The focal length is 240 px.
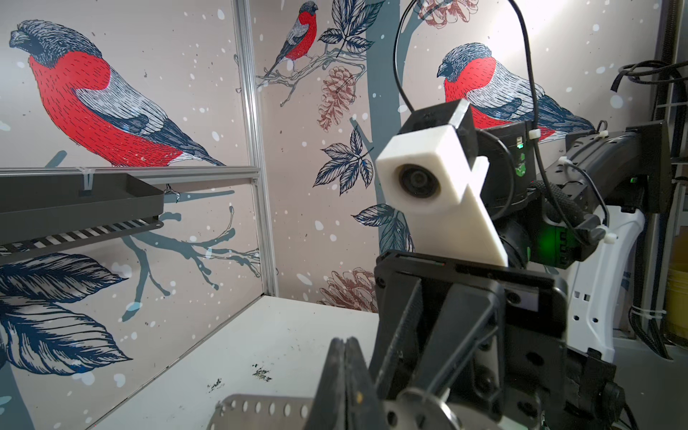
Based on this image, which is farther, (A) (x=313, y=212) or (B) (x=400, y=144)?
(A) (x=313, y=212)

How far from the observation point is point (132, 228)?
398 millimetres

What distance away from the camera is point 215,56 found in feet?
2.352

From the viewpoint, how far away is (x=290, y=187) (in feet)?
2.695

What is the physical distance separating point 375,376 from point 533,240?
186mm

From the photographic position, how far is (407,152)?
4.24 inches

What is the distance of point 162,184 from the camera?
58.3 centimetres

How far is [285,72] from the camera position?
751 millimetres

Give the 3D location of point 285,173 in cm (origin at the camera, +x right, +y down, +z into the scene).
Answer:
(-19.4, -11.4, 82.0)

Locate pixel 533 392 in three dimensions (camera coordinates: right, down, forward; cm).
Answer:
(9.3, 8.3, 11.7)

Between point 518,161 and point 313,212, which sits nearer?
point 518,161

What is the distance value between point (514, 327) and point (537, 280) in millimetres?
26

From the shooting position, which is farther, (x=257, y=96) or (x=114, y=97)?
(x=257, y=96)

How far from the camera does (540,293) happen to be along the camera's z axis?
0.114m

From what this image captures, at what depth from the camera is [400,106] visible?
64.3 cm

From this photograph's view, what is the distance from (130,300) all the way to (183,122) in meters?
0.414

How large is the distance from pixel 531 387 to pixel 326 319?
0.634 metres
